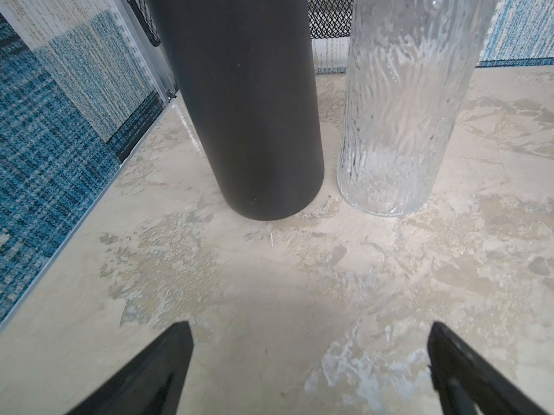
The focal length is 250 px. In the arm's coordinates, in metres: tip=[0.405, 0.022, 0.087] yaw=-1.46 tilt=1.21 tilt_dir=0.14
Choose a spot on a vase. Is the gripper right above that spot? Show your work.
Vase: pixel (419, 24)
Where the gripper would land: (314, 373)
Gap right in the picture ≈ 0.061 m
Gap up in the picture ≈ 0.109 m
Picture right, in the arm's axes = (cos(yaw), sin(yaw)) = (cos(-1.46), sin(-1.46)) = (0.111, -0.994)
Picture up, in the arm's axes = (-sin(yaw), cos(yaw)) = (0.994, 0.111)
Move = gap right · picture right + gap up · picture up = 0.061 · (0.111, -0.994) + 0.109 · (0.994, 0.111) = (0.115, -0.049) m
Goal = tip + move = (0.405, 0.022) + (0.115, -0.049) = (0.520, -0.027) m
Length of the move = √(0.115² + (-0.049)²) = 0.125 m
Lined up (within 0.02 m)? 0.125 ≥ 0.02, so no
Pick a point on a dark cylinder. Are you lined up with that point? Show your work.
Dark cylinder: pixel (231, 29)
Where the gripper would land: (314, 373)
Gap right in the picture ≈ -0.028 m
Gap up in the picture ≈ 0.104 m
Picture right, in the arm's axes = (cos(yaw), sin(yaw)) = (cos(-1.46), sin(-1.46)) = (0.111, -0.994)
Picture up, in the arm's axes = (-sin(yaw), cos(yaw)) = (0.994, 0.111)
Move = gap right · picture right + gap up · picture up = -0.028 · (0.111, -0.994) + 0.104 · (0.994, 0.111) = (0.100, 0.039) m
Goal = tip + move = (0.405, 0.022) + (0.100, 0.039) = (0.505, 0.061) m
Length of the move = √(0.100² + 0.039²) = 0.107 m
Lined up (within 0.02 m)? 0.107 ≥ 0.02, so no
